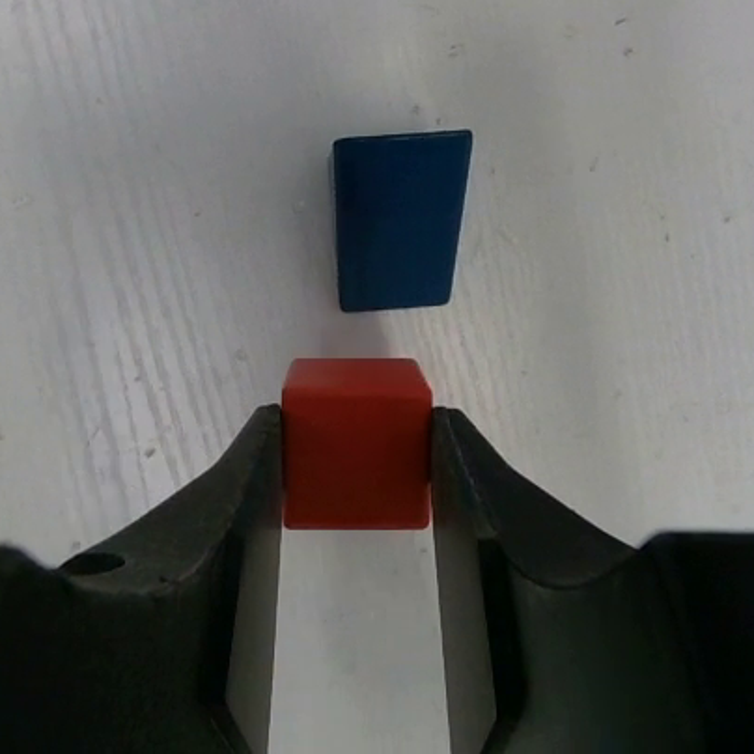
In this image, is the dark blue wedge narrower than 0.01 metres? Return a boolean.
False

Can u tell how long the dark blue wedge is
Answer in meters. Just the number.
0.043

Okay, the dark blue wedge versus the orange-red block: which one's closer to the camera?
orange-red block

